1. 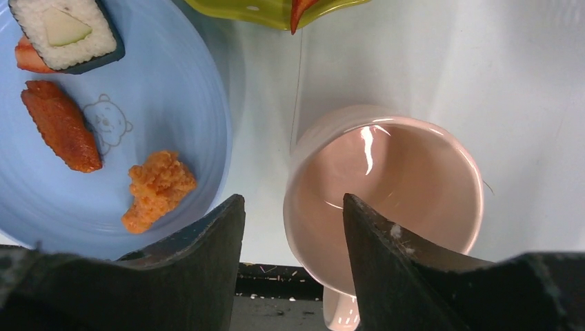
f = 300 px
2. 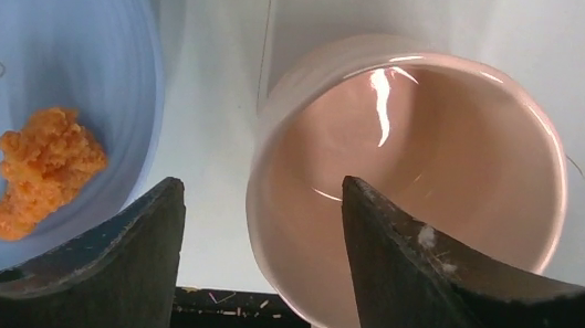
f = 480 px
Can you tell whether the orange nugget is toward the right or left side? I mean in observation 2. Left.
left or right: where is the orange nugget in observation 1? Left.
